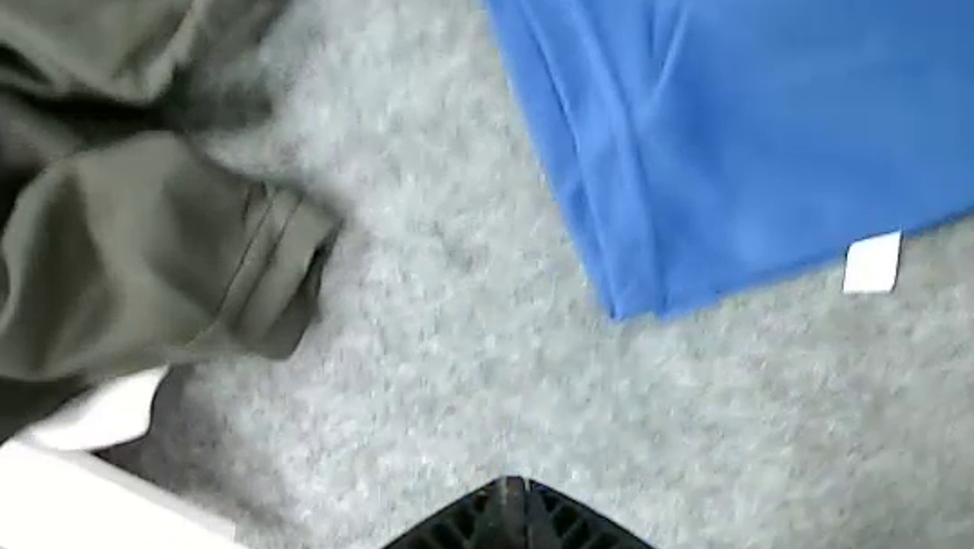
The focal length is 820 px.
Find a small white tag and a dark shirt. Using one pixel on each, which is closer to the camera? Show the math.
Small white tag: at (869, 263), depth ≈ 23.7 cm
Dark shirt: at (147, 214), depth ≈ 20.9 cm
Depths: 20.9 < 23.7
Closer to the camera: dark shirt
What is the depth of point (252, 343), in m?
0.233
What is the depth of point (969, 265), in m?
0.238
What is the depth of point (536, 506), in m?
0.123
